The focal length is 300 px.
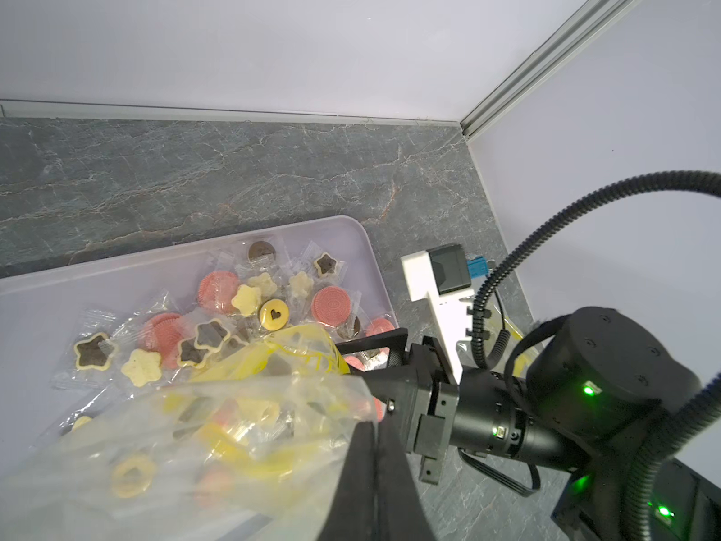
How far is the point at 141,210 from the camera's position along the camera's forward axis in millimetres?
319

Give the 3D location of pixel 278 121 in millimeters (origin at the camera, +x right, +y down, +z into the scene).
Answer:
(-112, -192, 420)

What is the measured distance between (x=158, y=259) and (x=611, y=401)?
367 mm

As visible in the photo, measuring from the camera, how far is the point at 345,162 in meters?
0.454

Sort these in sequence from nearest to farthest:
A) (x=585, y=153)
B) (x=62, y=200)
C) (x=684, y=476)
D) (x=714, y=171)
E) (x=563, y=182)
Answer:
(x=684, y=476) → (x=62, y=200) → (x=714, y=171) → (x=585, y=153) → (x=563, y=182)

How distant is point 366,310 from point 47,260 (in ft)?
1.038

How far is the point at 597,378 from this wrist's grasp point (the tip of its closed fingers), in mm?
116

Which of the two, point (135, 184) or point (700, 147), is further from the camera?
point (700, 147)

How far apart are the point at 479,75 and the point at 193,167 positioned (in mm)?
468

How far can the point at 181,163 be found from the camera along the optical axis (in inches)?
13.73

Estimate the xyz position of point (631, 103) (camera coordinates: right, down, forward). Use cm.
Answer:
(39.7, -22.9, 43.1)

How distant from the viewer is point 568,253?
0.530 meters

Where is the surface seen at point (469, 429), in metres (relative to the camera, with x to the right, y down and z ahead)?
(0.070, 0.095, 0.194)

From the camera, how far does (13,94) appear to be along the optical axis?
296mm

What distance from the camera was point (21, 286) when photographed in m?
0.260

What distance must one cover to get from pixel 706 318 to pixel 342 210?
1.734 ft

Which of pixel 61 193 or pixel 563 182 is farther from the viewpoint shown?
pixel 563 182

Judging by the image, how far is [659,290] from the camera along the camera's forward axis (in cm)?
44.5

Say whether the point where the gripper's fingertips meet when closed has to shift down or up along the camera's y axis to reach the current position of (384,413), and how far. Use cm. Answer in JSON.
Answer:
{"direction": "down", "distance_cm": 3.5}

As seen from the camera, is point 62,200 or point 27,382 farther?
point 62,200

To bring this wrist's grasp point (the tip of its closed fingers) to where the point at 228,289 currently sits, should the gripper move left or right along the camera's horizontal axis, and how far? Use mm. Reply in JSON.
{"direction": "left", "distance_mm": 142}

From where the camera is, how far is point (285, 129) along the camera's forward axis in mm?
422

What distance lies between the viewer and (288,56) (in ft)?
1.178

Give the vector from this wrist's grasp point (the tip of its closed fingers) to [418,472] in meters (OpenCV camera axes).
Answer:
(0.070, 0.185, 0.283)

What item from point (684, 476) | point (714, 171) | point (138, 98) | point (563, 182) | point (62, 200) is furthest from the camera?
point (563, 182)

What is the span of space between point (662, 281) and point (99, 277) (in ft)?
2.319

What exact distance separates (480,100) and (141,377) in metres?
0.662
